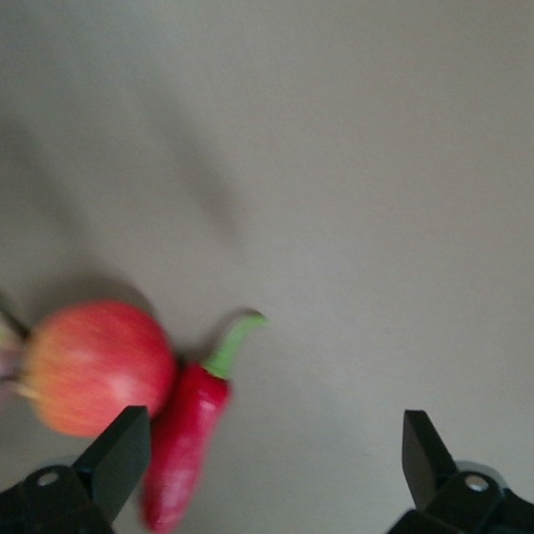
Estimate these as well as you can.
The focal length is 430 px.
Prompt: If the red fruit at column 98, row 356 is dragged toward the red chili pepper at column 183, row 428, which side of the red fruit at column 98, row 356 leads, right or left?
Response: right

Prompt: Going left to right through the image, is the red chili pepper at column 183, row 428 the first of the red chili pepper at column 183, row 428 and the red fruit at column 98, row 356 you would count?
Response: no

